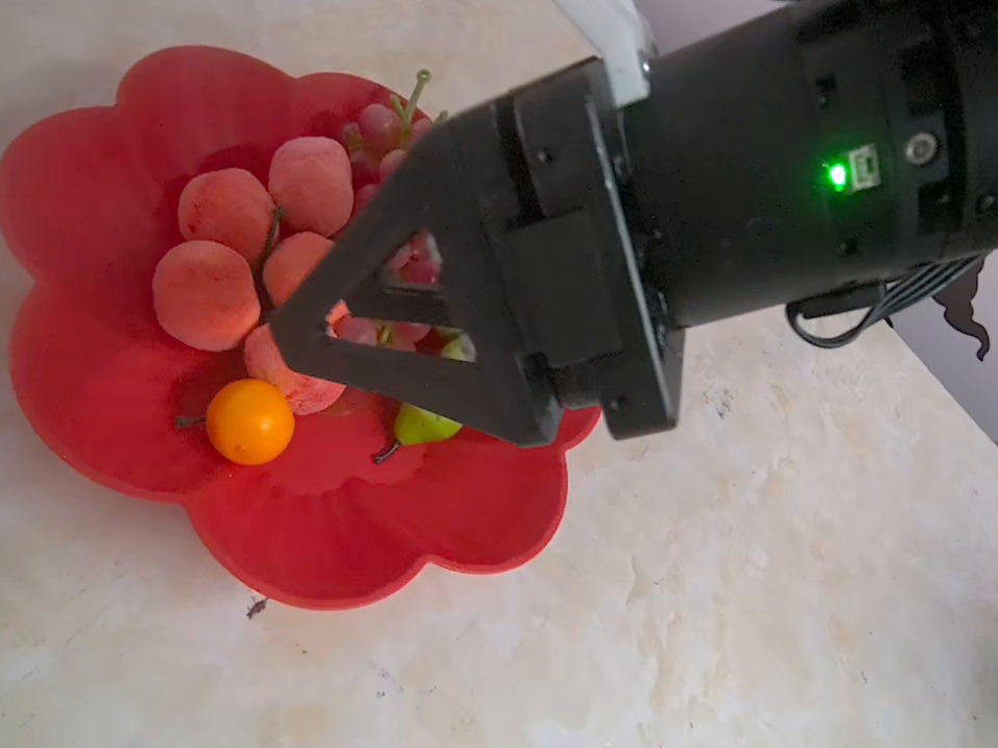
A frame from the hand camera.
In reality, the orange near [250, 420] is 0.033 meters wide.
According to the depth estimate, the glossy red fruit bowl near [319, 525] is 0.286 meters from the camera.
